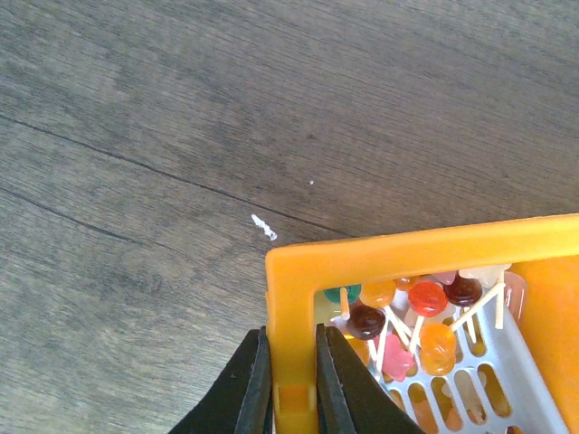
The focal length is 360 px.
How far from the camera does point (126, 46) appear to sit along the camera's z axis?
0.489 feet

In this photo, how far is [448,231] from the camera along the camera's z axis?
8.4 cm

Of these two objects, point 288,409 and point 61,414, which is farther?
point 61,414

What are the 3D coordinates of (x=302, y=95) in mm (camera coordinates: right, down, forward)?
(4, -55, 157)

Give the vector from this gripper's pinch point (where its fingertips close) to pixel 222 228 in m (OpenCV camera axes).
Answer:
(-0.032, -0.031, 0.061)

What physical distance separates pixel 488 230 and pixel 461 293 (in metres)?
0.063

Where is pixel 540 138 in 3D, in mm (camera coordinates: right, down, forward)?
(118, -39, 167)

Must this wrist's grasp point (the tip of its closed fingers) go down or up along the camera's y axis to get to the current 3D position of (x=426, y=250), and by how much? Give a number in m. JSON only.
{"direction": "up", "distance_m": 0.028}

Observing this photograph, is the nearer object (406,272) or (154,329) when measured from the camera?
(406,272)

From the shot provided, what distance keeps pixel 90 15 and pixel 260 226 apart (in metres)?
0.114

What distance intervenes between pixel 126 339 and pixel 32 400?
0.156ft

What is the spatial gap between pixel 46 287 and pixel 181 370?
0.223ft

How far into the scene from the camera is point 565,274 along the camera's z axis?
0.434ft

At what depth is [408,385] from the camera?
146 millimetres

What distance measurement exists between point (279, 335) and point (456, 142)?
0.131 meters

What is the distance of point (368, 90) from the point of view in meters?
0.159

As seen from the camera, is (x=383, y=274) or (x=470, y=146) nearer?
(x=383, y=274)

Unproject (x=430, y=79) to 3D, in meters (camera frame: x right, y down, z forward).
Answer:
(0.063, -0.065, 0.161)

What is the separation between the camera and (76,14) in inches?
5.78

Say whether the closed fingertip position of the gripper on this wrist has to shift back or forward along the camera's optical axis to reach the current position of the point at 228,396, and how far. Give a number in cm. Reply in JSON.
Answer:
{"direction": "back", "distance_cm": 3.6}

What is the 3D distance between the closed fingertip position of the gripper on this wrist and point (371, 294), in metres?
0.050

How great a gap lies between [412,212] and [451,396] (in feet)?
0.265

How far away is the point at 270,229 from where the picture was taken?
0.158 meters

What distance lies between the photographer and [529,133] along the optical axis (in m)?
0.167

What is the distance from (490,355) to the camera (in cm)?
14.7
